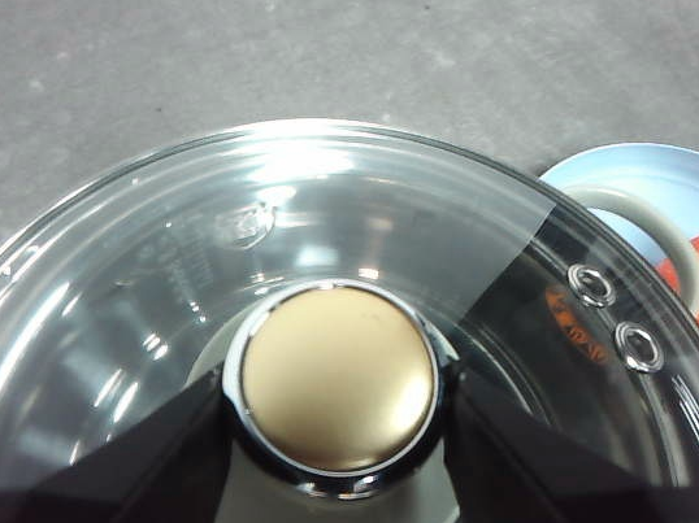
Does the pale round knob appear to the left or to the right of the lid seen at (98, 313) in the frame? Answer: right
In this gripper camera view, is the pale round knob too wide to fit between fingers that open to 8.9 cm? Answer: no
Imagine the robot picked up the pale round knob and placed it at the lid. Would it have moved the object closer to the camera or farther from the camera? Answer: farther
